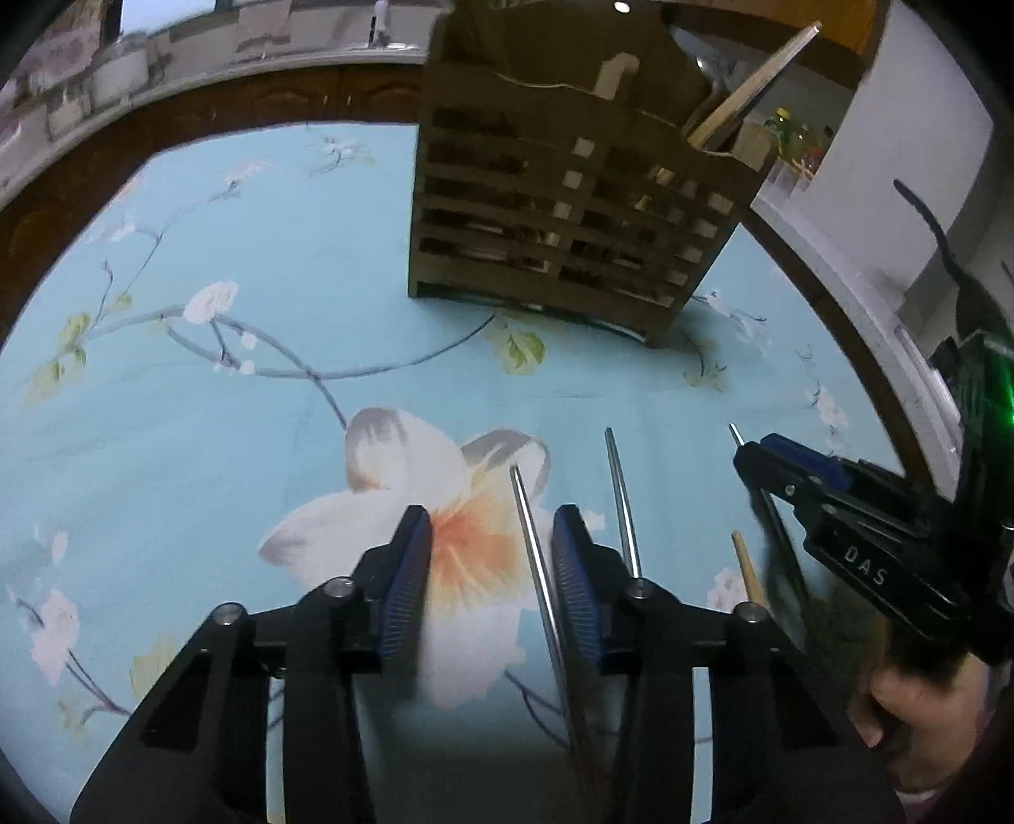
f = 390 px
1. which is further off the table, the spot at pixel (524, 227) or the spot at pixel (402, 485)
spot at pixel (524, 227)
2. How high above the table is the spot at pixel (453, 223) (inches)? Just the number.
1.6
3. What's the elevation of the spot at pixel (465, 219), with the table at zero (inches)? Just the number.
1.7
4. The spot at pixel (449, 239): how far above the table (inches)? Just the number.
1.3
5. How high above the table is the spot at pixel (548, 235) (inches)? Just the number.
1.8
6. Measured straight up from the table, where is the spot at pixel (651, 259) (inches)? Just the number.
1.9
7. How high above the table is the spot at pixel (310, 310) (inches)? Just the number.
0.0
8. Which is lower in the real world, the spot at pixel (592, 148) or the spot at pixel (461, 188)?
spot at pixel (461, 188)
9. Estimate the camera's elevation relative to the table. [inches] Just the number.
5.0
